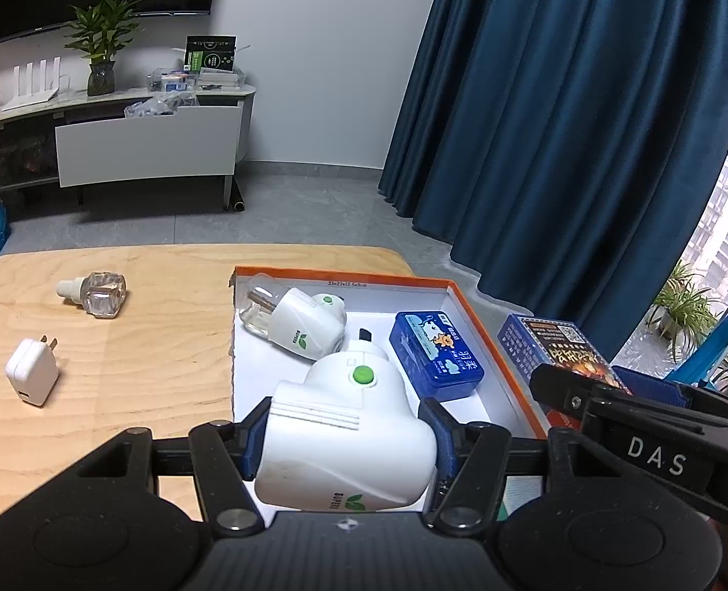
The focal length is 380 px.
- Find an orange-rimmed white box. Give the pixel, then the depth in cm.
- x=489, y=366, 33.0 cm
- What's the camera depth reading for the blue curtain at x=556, y=150?
- approximately 92.9 cm
- Give a pixel on a green button, and its distance along the optical axis in cm.
- x=363, y=375, 13.1 cm
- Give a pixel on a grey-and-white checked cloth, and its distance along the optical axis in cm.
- I don't see a grey-and-white checked cloth.
